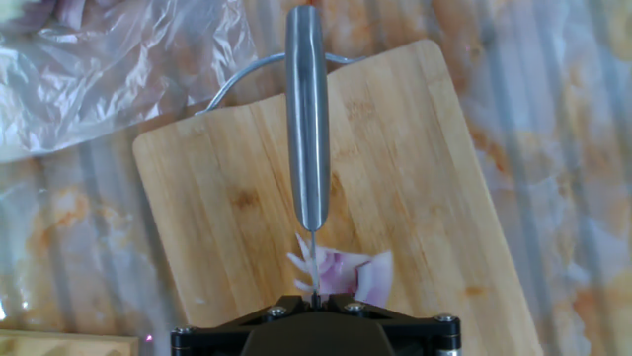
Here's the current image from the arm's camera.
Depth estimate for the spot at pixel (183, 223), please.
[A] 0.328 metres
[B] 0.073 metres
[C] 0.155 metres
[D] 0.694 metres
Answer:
[A] 0.328 metres
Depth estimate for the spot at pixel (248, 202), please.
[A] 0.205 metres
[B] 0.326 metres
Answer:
[B] 0.326 metres
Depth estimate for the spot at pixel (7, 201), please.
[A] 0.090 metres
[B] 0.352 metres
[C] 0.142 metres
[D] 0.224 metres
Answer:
[B] 0.352 metres
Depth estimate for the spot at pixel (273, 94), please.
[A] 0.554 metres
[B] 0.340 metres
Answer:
[B] 0.340 metres
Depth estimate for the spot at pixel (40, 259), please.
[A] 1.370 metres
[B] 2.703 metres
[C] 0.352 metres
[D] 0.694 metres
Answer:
[C] 0.352 metres
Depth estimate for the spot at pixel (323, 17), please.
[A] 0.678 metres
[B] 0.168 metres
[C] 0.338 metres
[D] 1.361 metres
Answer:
[C] 0.338 metres
